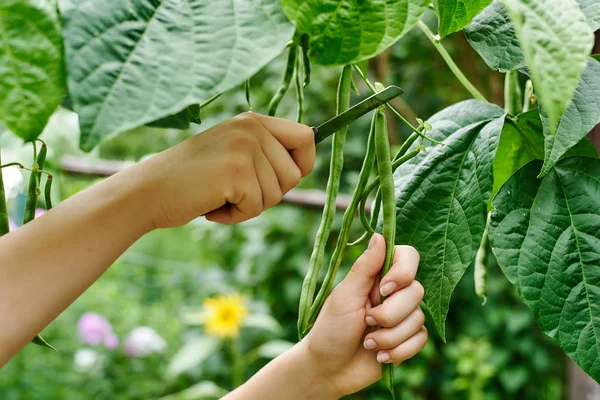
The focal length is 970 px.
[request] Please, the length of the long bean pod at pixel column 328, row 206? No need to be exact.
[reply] 7 in.
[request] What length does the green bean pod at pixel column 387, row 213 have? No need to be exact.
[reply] 7 in.
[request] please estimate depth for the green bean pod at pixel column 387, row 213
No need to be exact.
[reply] 24 in.
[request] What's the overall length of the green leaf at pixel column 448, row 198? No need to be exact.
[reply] 6 in.
